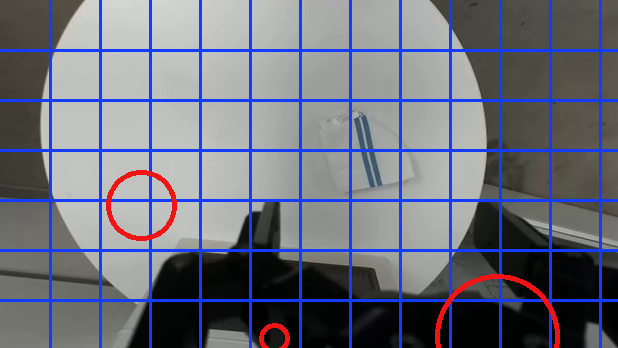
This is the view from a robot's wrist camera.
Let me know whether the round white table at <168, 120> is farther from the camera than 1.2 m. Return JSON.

{"value": false}

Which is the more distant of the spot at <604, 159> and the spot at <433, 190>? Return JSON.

{"value": "spot at <604, 159>"}

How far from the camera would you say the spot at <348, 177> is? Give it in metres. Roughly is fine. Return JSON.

{"value_m": 0.70}

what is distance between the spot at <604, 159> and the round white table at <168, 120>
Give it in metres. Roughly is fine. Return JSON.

{"value_m": 1.71}

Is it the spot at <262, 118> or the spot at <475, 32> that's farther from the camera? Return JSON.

{"value": "spot at <475, 32>"}

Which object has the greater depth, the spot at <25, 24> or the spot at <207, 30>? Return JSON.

{"value": "spot at <25, 24>"}

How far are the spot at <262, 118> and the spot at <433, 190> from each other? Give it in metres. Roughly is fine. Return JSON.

{"value_m": 0.38}

